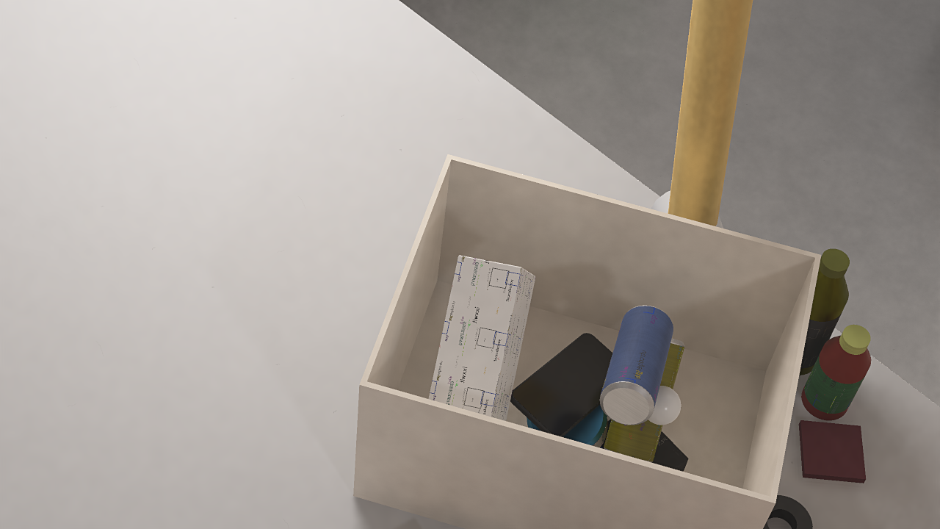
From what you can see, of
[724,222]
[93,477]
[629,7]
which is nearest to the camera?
[93,477]

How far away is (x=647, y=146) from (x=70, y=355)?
54.57 inches

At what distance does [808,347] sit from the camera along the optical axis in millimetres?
1779

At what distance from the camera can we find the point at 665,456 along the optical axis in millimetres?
1713

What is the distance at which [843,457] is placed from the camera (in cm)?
175.7

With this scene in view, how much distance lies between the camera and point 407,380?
5.822ft

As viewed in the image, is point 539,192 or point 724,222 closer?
point 539,192

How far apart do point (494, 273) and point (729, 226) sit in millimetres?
1286

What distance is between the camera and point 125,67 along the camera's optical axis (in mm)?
2017

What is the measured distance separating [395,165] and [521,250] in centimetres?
26.0

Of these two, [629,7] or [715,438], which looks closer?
[715,438]

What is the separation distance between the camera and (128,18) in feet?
6.78

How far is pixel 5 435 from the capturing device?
169.6 cm

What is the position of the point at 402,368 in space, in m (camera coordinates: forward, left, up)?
(1.763, 0.074, -0.114)

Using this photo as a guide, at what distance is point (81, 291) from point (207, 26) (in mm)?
436

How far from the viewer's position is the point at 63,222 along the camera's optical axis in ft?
6.12

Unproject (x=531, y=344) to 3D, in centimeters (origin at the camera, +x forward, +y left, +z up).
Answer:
(181.7, -6.9, -9.1)
